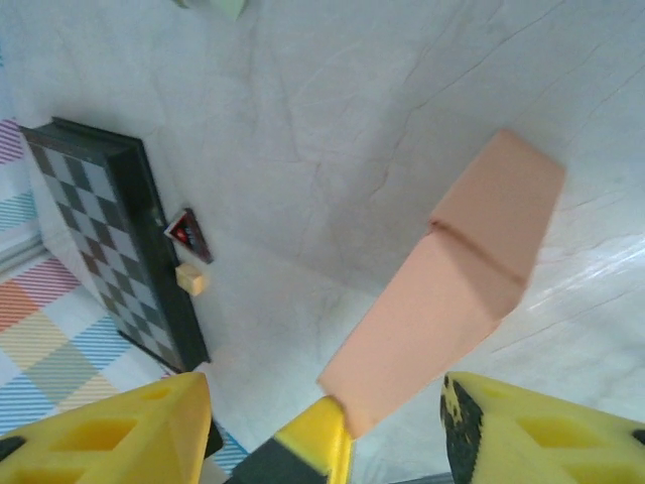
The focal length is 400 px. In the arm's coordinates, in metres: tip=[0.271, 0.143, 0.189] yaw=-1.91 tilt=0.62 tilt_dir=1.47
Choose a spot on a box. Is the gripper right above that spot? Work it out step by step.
Box: at (454, 292)
Where the gripper would land: (438, 246)
Error right in the image: about 0.010 m
Error up in the image: about -0.014 m
Image right, in the arm's axes = (cos(yaw), sin(yaw)) = (cos(-1.91), sin(-1.91)) = (-0.333, -0.943)
Image up, in the arm's axes = (-sin(yaw), cos(yaw)) = (0.943, -0.333)
Move = error right * image right + error up * image up = 0.010 * (-0.333, -0.943) + (-0.014) * (0.943, -0.333) = (-0.017, -0.005) m
New position = tip + move = (0.271, 0.143) + (-0.017, -0.005) = (0.254, 0.138) m
Length of the move = sqrt((-0.017)^2 + (-0.005)^2) = 0.018 m
Lined up (within 0.02 m)? 0.018 < 0.02, so yes
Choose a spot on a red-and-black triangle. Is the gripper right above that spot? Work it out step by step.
Red-and-black triangle: at (187, 234)
Where the gripper would land: (438, 246)
Error right in the image: about -0.293 m
Error up in the image: about -0.150 m (measured in the arm's xy plane; from this camera angle, the point appears above the landing spot)
Image right, in the arm's axes = (cos(yaw), sin(yaw)) = (cos(-1.91), sin(-1.91)) = (-0.333, -0.943)
Image up, in the arm's axes = (-sin(yaw), cos(yaw)) = (0.943, -0.333)
Move = error right * image right + error up * image up = -0.293 * (-0.333, -0.943) + (-0.150) * (0.943, -0.333) = (-0.044, 0.326) m
New position = tip + move = (0.271, 0.143) + (-0.044, 0.326) = (0.227, 0.469) m
Length of the move = sqrt((-0.044)^2 + 0.326^2) = 0.329 m
Lined up (within 0.02 m)? 0.329 >= 0.02, so no
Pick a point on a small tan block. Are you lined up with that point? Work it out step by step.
Small tan block: at (190, 279)
Where the gripper would land: (438, 246)
Error right in the image: about -0.302 m
Error up in the image: about -0.216 m
Image right, in the arm's axes = (cos(yaw), sin(yaw)) = (cos(-1.91), sin(-1.91)) = (-0.333, -0.943)
Image up, in the arm's axes = (-sin(yaw), cos(yaw)) = (0.943, -0.333)
Move = error right * image right + error up * image up = -0.302 * (-0.333, -0.943) + (-0.216) * (0.943, -0.333) = (-0.103, 0.357) m
New position = tip + move = (0.271, 0.143) + (-0.103, 0.357) = (0.168, 0.500) m
Length of the move = sqrt((-0.103)^2 + 0.357^2) = 0.372 m
Lined up (within 0.02 m)? 0.372 >= 0.02, so no
